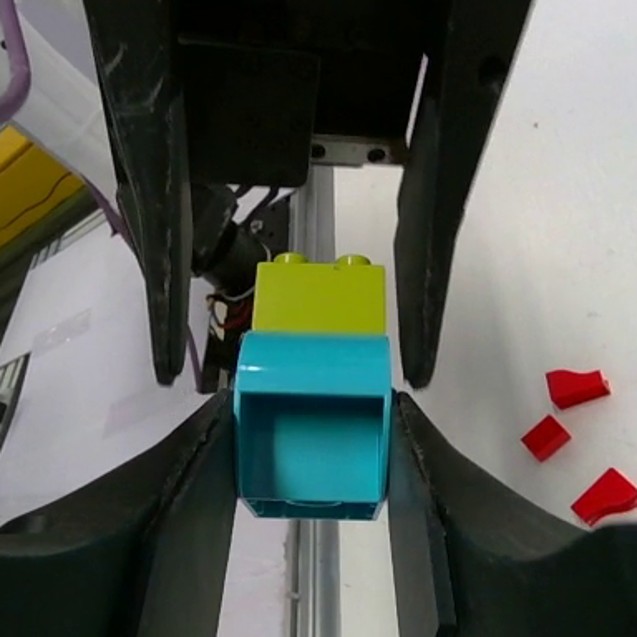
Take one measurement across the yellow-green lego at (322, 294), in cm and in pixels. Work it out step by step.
Real size ≈ 3.1 cm
Opposite edges: (255, 292), (386, 296)
Size in the image = √((386 − 255)² + (296 − 292)²) = 131 px
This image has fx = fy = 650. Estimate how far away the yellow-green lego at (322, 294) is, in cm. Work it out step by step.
Distance from the camera = focal length × real size ÷ size in the image = 650 × 3.1 ÷ 131 = 15.4 cm
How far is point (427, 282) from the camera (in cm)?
16.3
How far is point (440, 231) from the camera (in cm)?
16.2
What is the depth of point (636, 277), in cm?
41.2
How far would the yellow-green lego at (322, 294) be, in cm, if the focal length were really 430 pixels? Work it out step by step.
Distance from the camera = focal length × real size ÷ size in the image = 430 × 3.1 ÷ 131 = 10.2 cm
